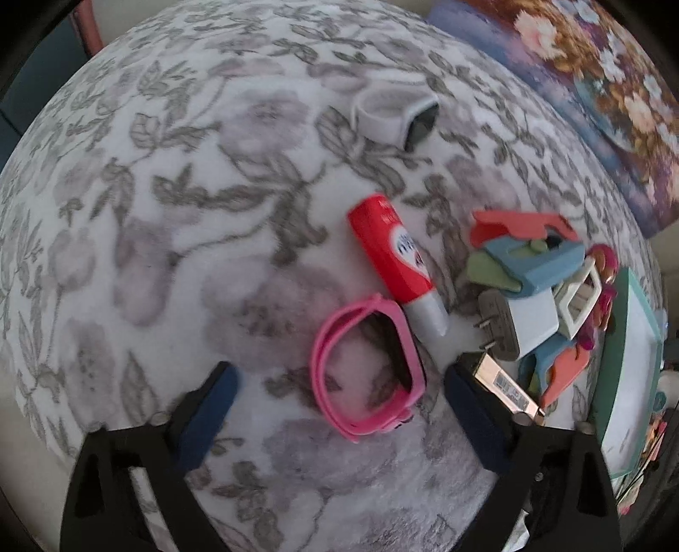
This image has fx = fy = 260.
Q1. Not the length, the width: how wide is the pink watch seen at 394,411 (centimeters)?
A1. Just about 4.7 cm.

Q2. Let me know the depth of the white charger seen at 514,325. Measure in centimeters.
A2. Estimated at 11.1 cm.

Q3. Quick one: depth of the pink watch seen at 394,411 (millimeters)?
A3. Roughly 109 mm.

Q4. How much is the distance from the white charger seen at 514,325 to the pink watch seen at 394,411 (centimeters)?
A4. 7.5 cm

